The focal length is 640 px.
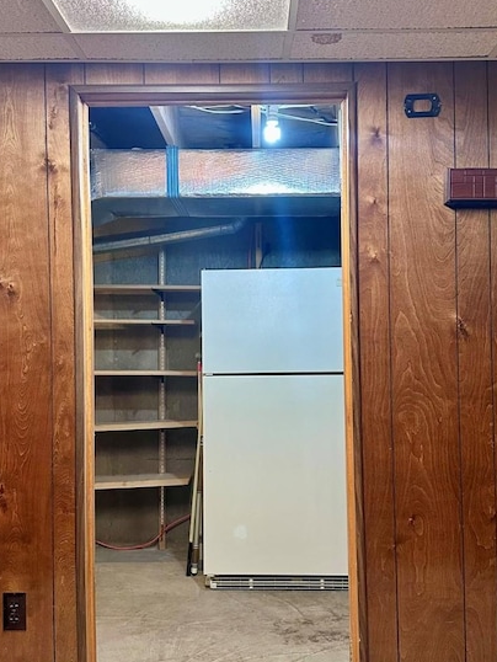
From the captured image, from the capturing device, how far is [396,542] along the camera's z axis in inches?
79.5

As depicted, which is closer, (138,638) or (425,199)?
(425,199)

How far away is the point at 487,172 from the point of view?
2.00 meters

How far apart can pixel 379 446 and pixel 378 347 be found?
0.31 meters

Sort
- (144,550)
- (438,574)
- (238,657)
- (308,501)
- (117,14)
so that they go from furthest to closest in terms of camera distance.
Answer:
1. (144,550)
2. (308,501)
3. (238,657)
4. (438,574)
5. (117,14)

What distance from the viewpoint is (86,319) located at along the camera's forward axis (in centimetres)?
209

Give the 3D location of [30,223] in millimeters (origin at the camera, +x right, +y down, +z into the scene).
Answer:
(-693, -342, 2049)

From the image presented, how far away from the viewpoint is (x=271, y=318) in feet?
12.5

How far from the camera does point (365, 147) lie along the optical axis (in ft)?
6.68

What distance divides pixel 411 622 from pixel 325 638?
1.29 meters

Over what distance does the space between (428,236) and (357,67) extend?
583 millimetres

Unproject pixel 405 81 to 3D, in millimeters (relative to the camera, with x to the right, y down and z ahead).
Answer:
(499, -791, 2029)

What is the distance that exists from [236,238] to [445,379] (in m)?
2.99

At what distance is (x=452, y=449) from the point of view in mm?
2022

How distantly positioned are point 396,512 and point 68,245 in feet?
4.40

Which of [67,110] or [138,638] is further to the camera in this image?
[138,638]

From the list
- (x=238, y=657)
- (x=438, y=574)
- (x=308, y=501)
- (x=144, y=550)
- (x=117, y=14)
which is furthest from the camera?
(x=144, y=550)

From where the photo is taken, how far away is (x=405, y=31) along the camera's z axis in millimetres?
1779

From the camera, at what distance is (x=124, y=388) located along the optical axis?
4.84m

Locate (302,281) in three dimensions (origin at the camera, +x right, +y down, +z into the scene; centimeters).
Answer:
(32, -30, 381)

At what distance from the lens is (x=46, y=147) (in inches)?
80.4

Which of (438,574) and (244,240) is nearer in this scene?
(438,574)

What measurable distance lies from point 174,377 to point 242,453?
125cm
